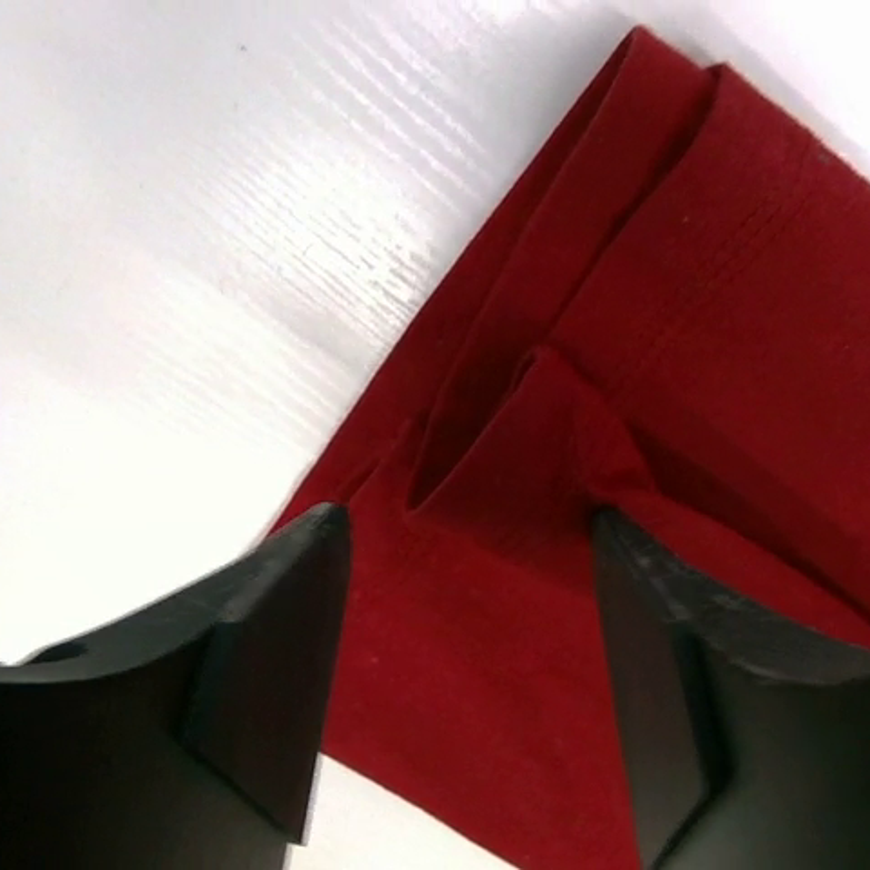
[INFO] range to the red cloth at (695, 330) from gripper tips: 2.5 inches
